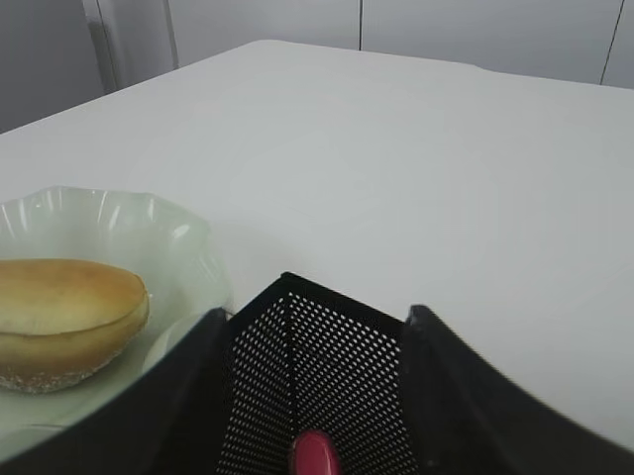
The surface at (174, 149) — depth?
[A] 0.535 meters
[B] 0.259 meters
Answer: [A] 0.535 meters
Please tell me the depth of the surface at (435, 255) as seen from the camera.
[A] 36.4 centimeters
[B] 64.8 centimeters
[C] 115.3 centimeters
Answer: [A] 36.4 centimeters
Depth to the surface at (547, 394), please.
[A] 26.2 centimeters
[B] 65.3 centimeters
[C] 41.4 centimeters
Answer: [A] 26.2 centimeters
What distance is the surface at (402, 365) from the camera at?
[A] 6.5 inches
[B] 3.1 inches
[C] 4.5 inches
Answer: [C] 4.5 inches
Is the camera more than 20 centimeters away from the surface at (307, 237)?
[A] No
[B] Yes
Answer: [B] Yes
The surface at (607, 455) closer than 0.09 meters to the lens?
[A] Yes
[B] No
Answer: [A] Yes
